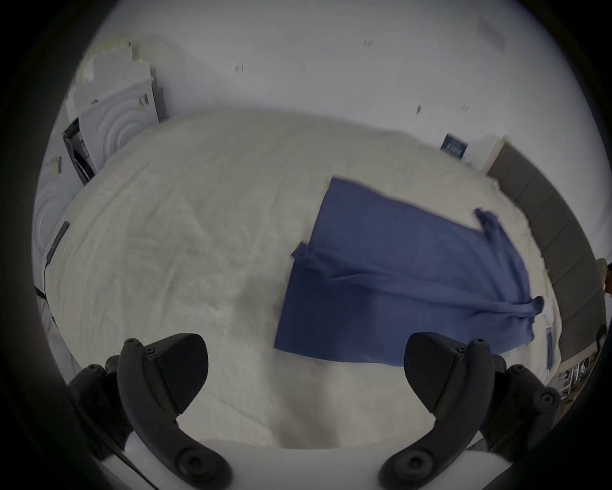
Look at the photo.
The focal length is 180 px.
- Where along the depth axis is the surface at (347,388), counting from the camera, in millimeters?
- 158 mm.
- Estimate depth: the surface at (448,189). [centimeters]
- 43.3 cm.
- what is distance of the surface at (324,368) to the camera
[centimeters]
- 17.0 cm.
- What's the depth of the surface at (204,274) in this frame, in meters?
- 0.216 m.
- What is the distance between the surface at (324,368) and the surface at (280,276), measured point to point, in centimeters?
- 12.4 cm.
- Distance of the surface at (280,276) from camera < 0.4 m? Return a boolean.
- True
